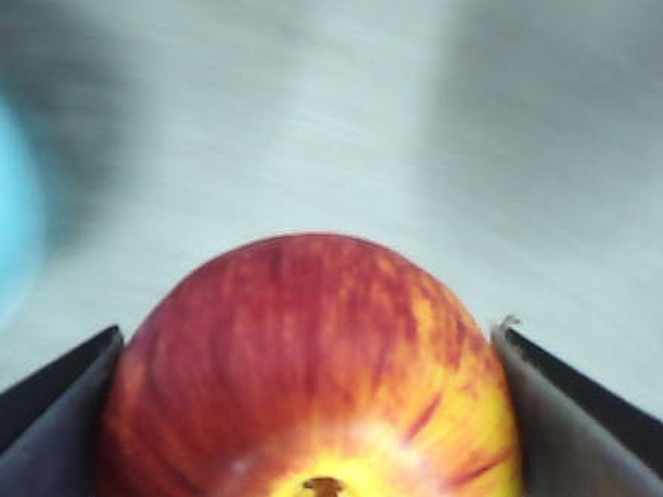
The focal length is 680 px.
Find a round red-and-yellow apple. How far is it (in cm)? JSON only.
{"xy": [310, 376], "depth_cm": 9.4}
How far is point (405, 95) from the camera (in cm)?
24.7
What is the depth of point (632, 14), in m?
0.227
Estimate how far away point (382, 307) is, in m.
0.101
